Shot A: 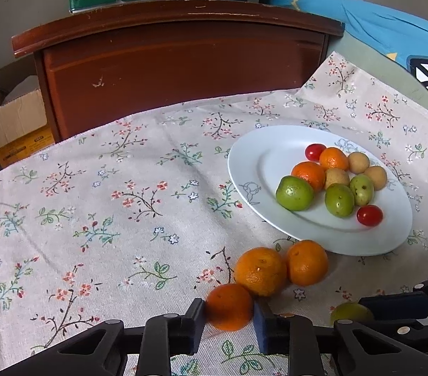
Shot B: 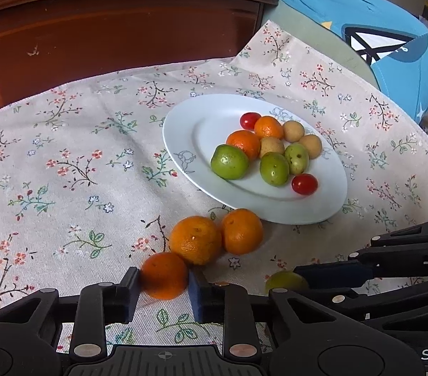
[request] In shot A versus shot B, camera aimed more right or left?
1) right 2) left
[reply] 2
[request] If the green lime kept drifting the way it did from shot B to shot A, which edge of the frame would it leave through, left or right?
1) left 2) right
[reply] 2
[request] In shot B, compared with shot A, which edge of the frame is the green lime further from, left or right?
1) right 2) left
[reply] 1
